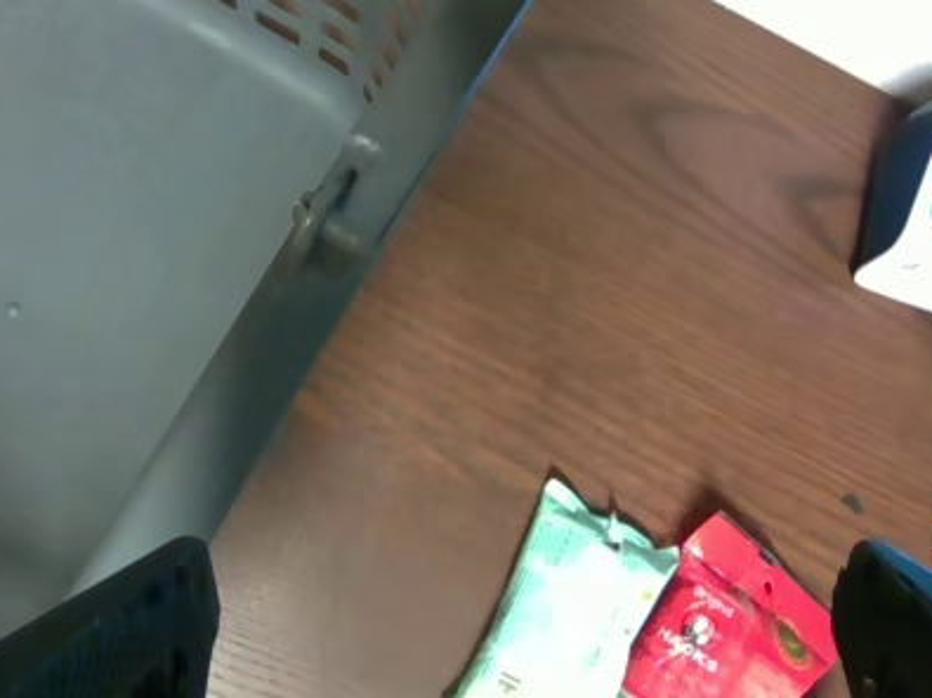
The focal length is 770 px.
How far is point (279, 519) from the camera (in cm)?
39.3
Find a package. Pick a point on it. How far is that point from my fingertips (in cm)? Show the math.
Where the fingertips would meet: at (512, 583), depth ≈ 9.5 cm
Package: at (543, 677), depth ≈ 38.1 cm
Ahead = object depth - fingertip depth = 38.1 - 9.5 = 28.6 cm
Right of the fingertips ≈ 1.3 cm
Down from the fingertips ≈ 14.9 cm
Total distance = √(ahead² + right² + down²) = √(28.6² + 1.3² + 14.9²) = 32.3 cm
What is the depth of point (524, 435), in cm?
43.0
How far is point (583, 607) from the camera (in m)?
0.393
